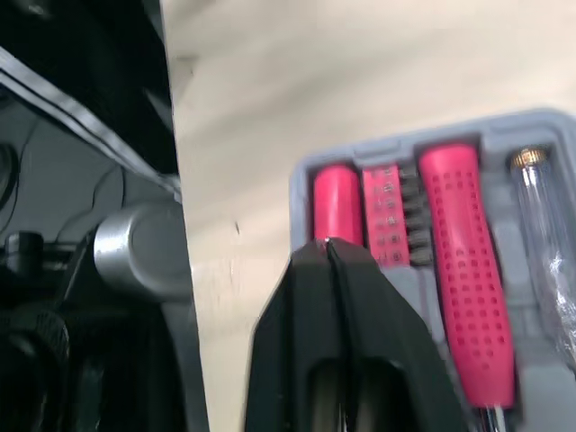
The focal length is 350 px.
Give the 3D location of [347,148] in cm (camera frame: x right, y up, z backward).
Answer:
(2.8, 3.5, -17.1)

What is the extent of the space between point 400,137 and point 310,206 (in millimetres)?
53

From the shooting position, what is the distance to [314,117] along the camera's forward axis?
0.696 ft

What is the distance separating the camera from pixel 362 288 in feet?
0.221

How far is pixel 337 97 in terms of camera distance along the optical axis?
211mm

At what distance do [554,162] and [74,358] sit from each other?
0.926ft

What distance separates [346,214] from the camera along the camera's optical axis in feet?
0.517

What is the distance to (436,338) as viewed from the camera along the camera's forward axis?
0.454ft

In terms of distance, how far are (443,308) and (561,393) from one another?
46mm

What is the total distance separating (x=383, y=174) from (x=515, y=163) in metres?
0.055

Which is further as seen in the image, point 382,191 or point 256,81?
point 256,81

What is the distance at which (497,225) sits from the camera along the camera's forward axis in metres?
0.148

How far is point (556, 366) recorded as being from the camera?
0.412 ft

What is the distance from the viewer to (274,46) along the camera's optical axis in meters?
0.243

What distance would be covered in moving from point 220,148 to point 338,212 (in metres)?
0.108

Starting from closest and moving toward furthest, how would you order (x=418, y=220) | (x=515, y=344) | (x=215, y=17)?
(x=515, y=344), (x=418, y=220), (x=215, y=17)

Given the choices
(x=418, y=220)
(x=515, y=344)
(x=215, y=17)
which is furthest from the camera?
(x=215, y=17)

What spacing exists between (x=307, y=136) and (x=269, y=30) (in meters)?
0.099

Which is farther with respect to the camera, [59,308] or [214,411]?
[59,308]

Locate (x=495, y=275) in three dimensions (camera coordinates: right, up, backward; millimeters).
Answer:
(79, -21, -136)

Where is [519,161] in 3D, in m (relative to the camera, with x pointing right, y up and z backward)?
(0.098, 0.025, -0.148)

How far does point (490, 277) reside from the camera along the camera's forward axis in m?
0.136

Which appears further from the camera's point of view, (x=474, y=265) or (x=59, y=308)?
(x=59, y=308)
